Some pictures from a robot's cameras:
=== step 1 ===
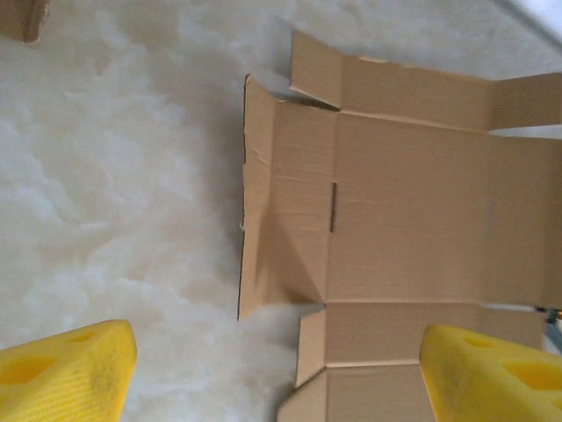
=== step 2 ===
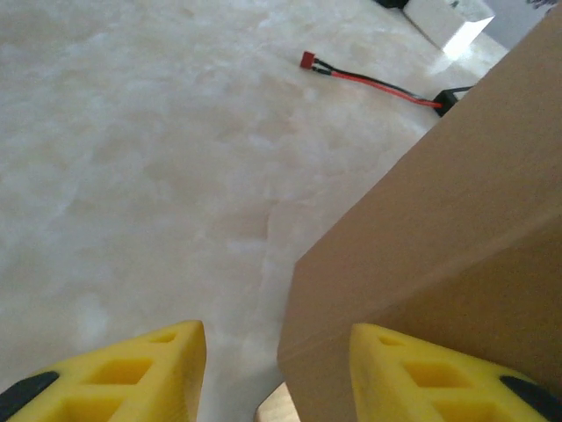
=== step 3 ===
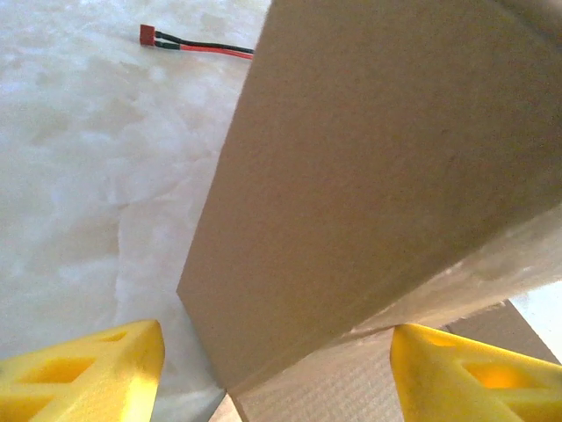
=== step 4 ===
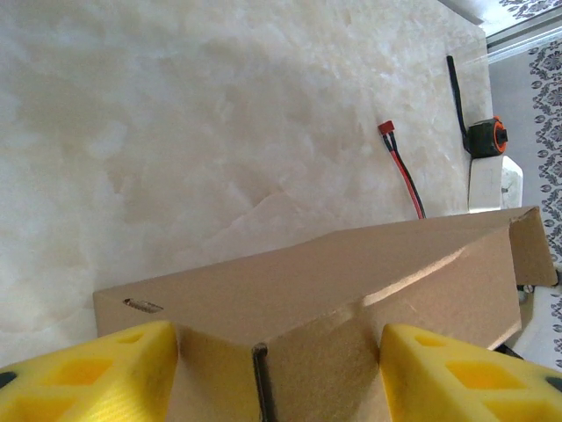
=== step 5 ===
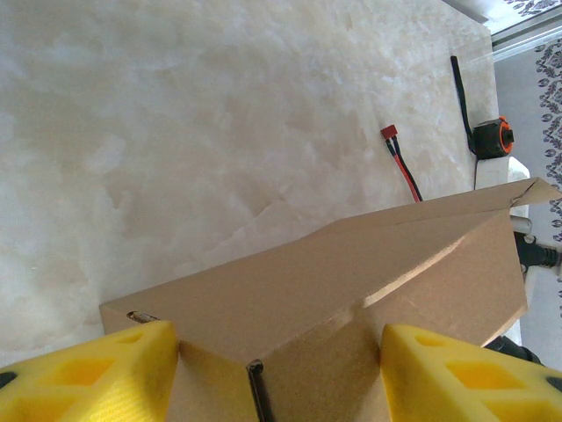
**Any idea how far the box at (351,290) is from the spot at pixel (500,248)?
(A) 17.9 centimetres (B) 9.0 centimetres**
(B) 9.0 centimetres

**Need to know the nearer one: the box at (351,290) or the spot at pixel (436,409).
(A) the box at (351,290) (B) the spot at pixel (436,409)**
(B) the spot at pixel (436,409)

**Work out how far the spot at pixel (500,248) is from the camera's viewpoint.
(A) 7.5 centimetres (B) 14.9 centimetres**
(B) 14.9 centimetres

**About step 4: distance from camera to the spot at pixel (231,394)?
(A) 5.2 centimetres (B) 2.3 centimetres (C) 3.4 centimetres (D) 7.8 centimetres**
(D) 7.8 centimetres

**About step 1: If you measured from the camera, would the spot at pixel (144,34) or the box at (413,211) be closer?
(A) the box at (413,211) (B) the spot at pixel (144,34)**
(B) the spot at pixel (144,34)

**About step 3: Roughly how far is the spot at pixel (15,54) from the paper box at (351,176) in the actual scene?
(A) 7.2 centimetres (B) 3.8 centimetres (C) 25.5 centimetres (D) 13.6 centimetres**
(C) 25.5 centimetres

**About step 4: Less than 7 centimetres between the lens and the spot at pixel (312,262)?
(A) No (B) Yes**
(A) No

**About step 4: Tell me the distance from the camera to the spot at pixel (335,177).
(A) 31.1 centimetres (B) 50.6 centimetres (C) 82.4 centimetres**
(A) 31.1 centimetres

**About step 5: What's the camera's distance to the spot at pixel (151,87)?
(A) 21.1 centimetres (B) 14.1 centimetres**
(A) 21.1 centimetres

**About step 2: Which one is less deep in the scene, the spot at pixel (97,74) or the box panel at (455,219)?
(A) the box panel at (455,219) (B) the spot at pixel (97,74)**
(A) the box panel at (455,219)

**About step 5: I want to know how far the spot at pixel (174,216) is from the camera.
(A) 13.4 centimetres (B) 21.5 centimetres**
(B) 21.5 centimetres

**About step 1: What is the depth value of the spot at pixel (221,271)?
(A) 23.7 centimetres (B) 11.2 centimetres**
(A) 23.7 centimetres

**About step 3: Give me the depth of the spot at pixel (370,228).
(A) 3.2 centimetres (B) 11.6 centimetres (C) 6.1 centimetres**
(C) 6.1 centimetres

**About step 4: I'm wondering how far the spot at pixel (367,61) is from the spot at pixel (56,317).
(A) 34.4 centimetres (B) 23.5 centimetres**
(A) 34.4 centimetres

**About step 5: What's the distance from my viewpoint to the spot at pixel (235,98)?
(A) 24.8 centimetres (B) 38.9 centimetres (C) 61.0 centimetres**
(A) 24.8 centimetres

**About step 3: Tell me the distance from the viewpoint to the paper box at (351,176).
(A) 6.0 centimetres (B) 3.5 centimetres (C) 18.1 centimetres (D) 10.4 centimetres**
(A) 6.0 centimetres

